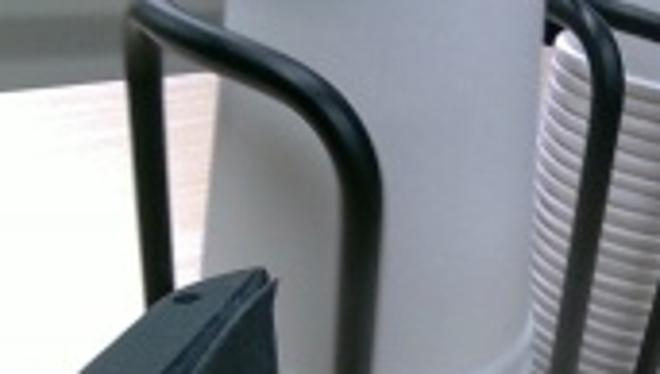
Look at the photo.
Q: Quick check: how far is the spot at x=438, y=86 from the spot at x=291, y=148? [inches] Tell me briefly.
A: Approximately 1.1 inches.
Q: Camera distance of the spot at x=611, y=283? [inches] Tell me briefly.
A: Looks like 8.7 inches.
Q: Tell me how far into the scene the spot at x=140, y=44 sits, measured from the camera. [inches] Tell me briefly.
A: That's 6.3 inches.
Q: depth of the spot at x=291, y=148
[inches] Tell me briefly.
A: It's roughly 5.9 inches from the lens.
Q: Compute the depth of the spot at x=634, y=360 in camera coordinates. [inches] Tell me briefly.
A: The camera is 8.9 inches from the spot at x=634, y=360.
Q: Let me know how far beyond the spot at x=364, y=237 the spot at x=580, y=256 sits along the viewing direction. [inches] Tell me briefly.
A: Depth difference is 2.0 inches.
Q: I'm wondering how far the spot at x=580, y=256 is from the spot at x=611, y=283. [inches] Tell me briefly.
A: Just about 2.2 inches.
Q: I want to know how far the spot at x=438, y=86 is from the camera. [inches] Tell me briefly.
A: That's 5.6 inches.
